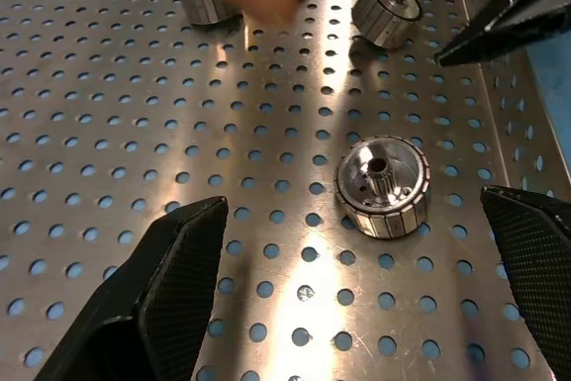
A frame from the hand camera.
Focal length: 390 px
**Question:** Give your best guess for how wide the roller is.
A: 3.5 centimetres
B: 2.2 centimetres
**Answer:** A

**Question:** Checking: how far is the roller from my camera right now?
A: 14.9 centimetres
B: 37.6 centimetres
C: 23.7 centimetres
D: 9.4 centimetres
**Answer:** A

